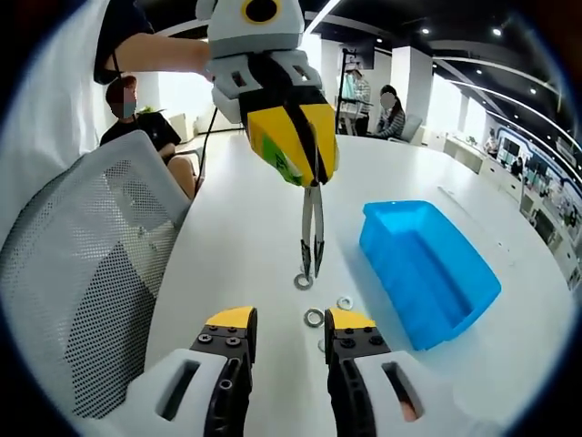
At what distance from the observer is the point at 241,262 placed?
199 mm

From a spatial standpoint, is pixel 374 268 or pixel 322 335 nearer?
pixel 322 335

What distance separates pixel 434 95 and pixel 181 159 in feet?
16.280

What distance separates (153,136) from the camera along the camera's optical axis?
77.3 cm

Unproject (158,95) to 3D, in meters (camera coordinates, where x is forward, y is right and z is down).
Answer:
(2.750, -2.964, -2.824)

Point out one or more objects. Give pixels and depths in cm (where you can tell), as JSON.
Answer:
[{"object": "container", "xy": [427, 264], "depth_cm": 19.7}, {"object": "tweezers", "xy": [311, 228]}, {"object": "washer", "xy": [302, 281], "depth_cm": 18.3}, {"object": "mesh chair", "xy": [83, 274]}]

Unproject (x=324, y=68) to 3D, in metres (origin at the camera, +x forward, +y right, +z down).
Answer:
(2.932, 0.636, -3.118)

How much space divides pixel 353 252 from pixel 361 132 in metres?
2.435

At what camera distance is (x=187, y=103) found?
3.164m

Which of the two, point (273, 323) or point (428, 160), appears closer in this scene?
point (273, 323)

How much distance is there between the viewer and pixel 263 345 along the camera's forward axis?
131 mm

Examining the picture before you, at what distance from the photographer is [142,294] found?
0.519 ft

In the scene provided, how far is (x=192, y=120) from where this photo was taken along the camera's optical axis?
3.427 m

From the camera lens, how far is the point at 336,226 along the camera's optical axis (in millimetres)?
254

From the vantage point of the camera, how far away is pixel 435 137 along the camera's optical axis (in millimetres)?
2213

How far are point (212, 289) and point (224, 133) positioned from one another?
14.406ft

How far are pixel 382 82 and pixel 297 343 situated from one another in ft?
15.113

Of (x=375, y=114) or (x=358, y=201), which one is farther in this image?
(x=375, y=114)
